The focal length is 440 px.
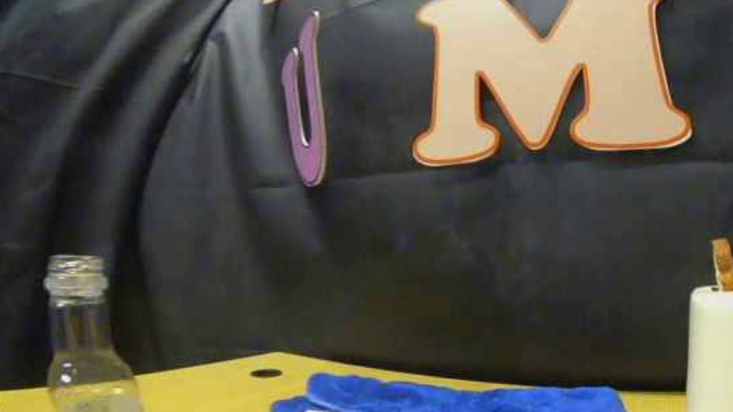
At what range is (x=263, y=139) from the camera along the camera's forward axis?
35.46 inches

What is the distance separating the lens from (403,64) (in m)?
0.672

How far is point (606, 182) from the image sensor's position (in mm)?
465

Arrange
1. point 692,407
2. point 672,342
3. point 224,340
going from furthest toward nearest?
point 224,340 > point 672,342 > point 692,407

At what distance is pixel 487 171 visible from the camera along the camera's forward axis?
565 millimetres

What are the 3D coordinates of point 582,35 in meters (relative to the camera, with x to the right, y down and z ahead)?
(0.268, -0.287, 0.502)

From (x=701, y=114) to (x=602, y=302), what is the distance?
313 millimetres

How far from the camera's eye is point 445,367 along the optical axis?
61.1cm

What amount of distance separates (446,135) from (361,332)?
0.391 meters

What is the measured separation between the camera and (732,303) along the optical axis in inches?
7.96

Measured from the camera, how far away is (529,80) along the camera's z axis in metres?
0.537

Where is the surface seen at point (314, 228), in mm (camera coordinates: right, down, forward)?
(-95, 42, 765)

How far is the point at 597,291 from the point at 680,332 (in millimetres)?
127

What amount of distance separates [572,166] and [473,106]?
17.6 cm

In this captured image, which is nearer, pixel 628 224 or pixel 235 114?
pixel 628 224

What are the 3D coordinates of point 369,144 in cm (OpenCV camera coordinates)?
(0.0, -11.2, 69.6)

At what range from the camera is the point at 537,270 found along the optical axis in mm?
517

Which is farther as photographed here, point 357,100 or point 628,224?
point 357,100

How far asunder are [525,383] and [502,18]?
2.060 ft

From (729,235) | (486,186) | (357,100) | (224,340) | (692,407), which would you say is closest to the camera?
(692,407)

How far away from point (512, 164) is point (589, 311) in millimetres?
248

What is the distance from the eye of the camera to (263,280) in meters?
0.863

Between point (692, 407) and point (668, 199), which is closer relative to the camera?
point (692, 407)
